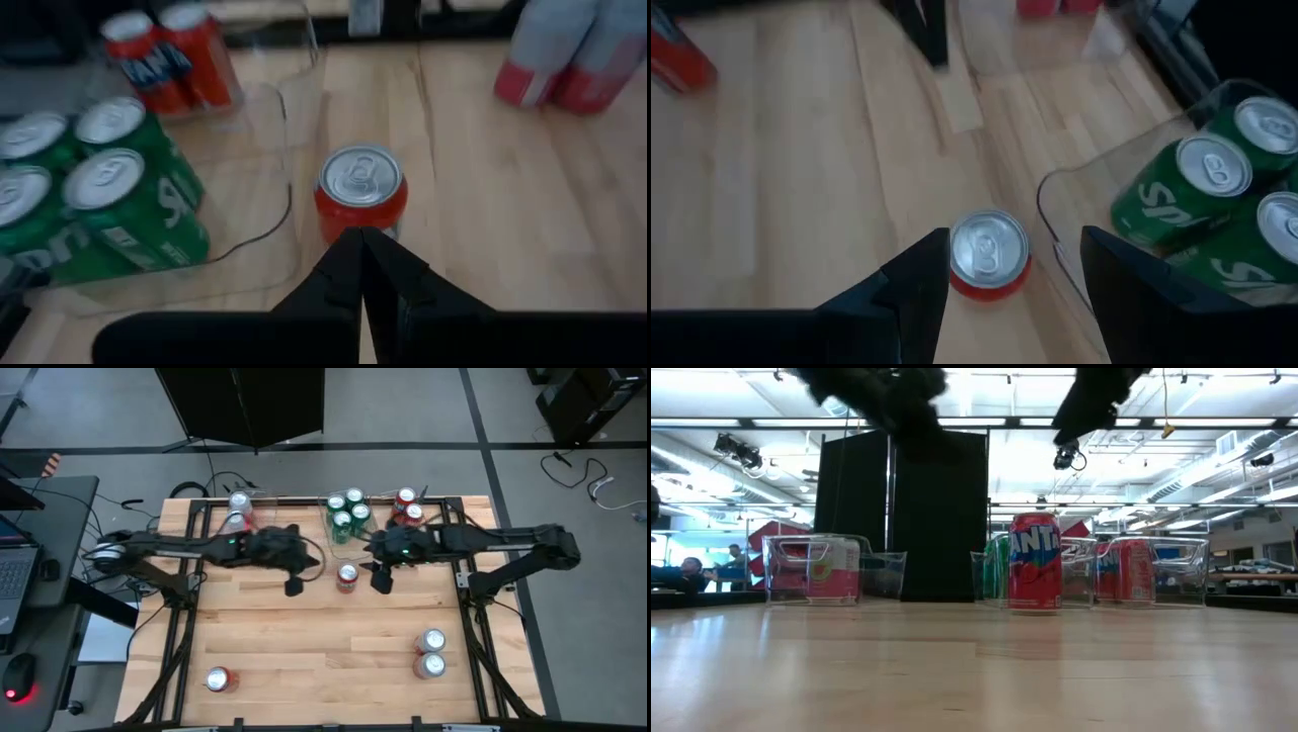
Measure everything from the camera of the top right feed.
### Figure out the distance from the fingertips to the red soda can near column 989, row 254.
[1] 11 cm [2] 6 cm
1

